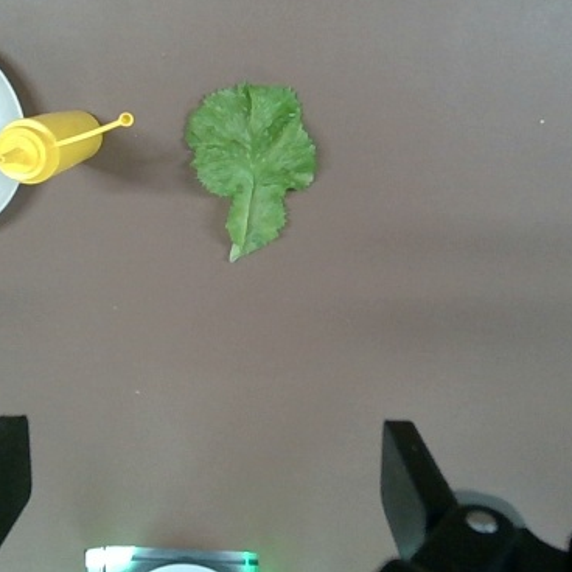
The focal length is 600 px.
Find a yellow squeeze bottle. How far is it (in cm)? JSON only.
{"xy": [38, 146], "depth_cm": 42.3}
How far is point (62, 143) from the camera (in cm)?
43.2
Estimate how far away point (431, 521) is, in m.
0.11
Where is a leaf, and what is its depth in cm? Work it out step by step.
Position in the image: (252, 146)
Endpoints: (227, 88), (283, 225)
Size in the image = √((283 - 227)² + (225 - 88)²) = 148 px
True size ≈ 13.9 cm
Depth = focal length × true size / size in the image = 600 × 13.9 / 148 = 56.4 cm
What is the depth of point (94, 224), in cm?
59.2
